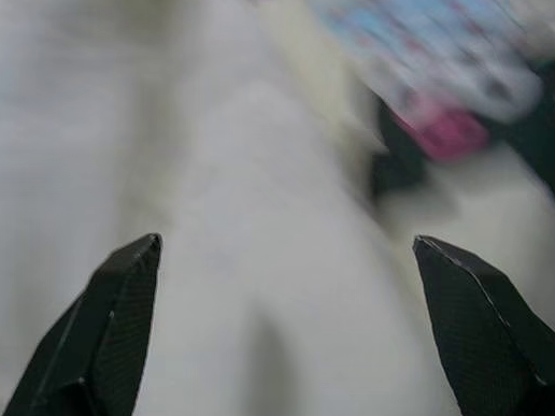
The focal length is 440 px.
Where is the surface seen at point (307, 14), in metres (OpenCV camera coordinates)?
(0.023, -0.154, 0.343)

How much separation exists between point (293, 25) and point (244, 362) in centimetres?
26.5

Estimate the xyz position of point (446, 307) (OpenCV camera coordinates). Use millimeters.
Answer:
(36, 21, 97)

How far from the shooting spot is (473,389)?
0.275 feet

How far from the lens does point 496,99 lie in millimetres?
263

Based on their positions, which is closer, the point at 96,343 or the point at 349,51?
the point at 96,343

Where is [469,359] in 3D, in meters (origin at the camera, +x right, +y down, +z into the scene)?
(0.036, 0.029, 0.086)

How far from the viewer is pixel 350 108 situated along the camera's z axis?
10.83 inches

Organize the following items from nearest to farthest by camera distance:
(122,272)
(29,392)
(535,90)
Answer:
(29,392) → (122,272) → (535,90)

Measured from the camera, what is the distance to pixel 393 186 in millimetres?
238

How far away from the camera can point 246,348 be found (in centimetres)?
16.9

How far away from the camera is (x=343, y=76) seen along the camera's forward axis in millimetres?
293

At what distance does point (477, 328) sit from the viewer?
0.274 feet

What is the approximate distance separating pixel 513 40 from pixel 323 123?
132 millimetres

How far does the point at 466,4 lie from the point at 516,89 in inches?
3.16

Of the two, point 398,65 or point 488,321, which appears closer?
point 488,321

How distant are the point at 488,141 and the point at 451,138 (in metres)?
0.020

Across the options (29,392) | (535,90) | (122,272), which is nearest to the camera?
(29,392)

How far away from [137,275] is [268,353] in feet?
0.309

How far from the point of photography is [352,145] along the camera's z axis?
25.7 cm

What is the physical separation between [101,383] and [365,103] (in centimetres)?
24.2

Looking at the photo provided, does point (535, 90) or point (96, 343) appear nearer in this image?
point (96, 343)

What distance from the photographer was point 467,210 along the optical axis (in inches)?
8.97
